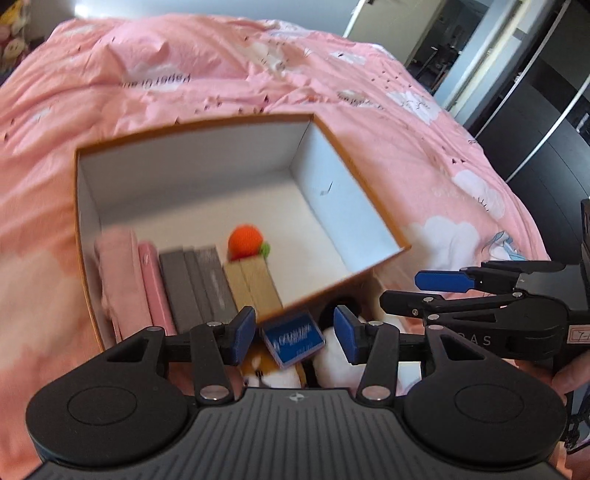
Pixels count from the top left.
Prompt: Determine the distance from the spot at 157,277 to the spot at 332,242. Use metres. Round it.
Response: The distance is about 0.25 m.

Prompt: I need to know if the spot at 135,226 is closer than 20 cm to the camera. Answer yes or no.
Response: No

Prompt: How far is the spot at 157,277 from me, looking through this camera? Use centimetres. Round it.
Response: Roughly 21 cm.

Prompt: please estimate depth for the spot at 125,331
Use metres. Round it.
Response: That's 0.17 m.

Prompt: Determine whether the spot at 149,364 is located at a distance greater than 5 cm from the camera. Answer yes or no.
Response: Yes

